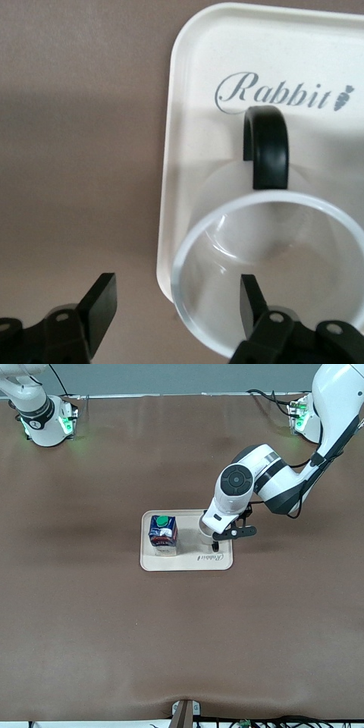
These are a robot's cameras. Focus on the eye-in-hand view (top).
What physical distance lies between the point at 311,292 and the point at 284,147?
99 millimetres

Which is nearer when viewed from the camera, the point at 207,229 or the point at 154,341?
the point at 207,229

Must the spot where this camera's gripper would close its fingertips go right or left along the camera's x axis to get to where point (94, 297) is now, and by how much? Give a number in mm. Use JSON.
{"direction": "left", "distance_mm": 36}

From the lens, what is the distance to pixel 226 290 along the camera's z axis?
0.631 feet

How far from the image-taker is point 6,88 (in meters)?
0.211

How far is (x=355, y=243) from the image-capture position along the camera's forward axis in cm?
12.8

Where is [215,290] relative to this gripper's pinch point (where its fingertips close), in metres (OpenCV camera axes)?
(0.024, 0.005, 0.023)

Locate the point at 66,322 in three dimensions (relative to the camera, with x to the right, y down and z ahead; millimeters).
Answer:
(-43, 52, 110)

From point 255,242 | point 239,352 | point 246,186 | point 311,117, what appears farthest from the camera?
point 255,242

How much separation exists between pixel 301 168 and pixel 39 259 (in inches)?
8.83

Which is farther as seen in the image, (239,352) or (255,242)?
(255,242)

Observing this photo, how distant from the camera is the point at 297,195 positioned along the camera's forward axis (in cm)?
12.4

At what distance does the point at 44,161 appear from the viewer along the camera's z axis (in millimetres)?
224

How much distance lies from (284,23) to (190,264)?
0.154 metres

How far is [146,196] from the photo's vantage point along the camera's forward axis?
8.82 inches

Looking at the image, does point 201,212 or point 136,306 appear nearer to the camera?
point 201,212

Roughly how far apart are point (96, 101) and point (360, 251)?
18.2 centimetres

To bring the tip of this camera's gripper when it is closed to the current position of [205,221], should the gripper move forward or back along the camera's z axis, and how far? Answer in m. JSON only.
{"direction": "back", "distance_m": 0.036}

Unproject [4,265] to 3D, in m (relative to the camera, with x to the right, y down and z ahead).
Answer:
(-0.153, 0.072, 0.259)

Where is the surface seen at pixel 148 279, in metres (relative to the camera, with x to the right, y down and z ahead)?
(-0.028, 0.082, 0.247)

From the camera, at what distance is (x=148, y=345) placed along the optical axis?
27.0 cm

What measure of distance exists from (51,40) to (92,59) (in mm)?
29

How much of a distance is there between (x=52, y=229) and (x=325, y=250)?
0.673 ft

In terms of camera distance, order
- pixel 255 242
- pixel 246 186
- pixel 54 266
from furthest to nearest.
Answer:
pixel 54 266 → pixel 255 242 → pixel 246 186

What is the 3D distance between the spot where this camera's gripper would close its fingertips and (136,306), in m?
0.109

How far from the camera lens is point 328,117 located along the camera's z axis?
0.189 meters

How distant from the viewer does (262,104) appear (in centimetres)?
19.2
